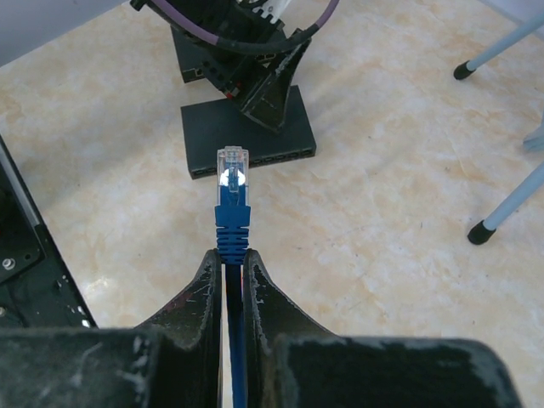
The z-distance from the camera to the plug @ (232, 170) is 5.4 inches.
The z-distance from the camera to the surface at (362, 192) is 17.8 inches.
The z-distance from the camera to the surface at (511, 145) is 18.8 inches.
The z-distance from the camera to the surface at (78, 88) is 20.7 inches.
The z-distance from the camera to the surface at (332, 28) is 22.4 inches.
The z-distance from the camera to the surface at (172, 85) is 20.7 inches.
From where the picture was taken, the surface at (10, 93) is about 20.7 inches away.
